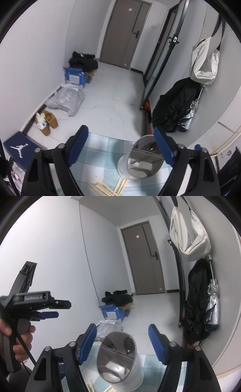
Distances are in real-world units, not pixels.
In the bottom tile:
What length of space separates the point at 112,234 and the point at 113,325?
81.99 inches

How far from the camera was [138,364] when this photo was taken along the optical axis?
0.182 m

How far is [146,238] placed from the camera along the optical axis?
6.462 feet

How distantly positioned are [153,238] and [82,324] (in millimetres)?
2430

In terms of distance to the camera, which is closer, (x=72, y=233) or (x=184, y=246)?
(x=184, y=246)

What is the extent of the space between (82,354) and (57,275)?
42.60 inches

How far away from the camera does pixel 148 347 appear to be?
83.8 centimetres

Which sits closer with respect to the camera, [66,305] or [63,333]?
[66,305]

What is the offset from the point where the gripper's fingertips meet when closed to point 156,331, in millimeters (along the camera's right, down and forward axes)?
(36, -1, -34)

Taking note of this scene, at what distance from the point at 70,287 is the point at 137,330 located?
1005 mm

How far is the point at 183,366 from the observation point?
0.672 ft

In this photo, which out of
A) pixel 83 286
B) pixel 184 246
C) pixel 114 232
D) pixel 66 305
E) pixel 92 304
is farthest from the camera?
pixel 114 232

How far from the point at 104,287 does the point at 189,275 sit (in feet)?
4.443

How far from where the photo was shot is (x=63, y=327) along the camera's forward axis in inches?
33.65

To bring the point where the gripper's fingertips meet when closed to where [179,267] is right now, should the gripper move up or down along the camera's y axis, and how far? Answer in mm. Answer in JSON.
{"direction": "up", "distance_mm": 357}

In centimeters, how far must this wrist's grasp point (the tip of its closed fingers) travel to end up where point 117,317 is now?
132.3

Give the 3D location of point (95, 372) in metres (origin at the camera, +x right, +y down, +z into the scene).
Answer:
(-0.107, 0.281, 0.271)

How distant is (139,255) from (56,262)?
2.043 metres

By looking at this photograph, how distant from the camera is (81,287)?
113.6cm

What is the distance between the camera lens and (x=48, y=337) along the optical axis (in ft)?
2.200

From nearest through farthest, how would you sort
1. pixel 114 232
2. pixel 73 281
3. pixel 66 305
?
pixel 66 305, pixel 73 281, pixel 114 232

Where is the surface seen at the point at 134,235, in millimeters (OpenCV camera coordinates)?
(302, -1760, 2063)

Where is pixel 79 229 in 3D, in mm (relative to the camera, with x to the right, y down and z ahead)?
(-691, -1111, 1010)

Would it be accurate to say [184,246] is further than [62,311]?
No

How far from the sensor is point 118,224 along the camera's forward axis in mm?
2031

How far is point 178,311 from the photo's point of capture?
1.302 m

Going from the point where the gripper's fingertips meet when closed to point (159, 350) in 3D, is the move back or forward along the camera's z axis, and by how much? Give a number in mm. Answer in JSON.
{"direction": "back", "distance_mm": 53}
